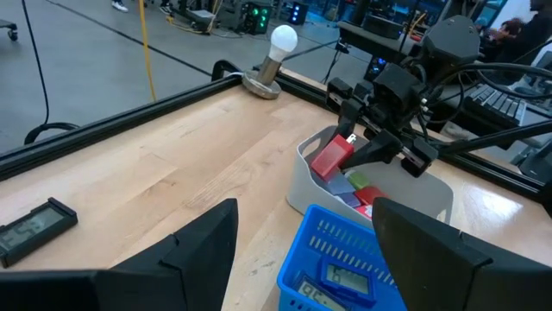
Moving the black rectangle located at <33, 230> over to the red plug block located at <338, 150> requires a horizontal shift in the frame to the right.
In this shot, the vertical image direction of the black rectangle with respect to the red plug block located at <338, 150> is down.
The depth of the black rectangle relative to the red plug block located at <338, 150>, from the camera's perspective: closer.
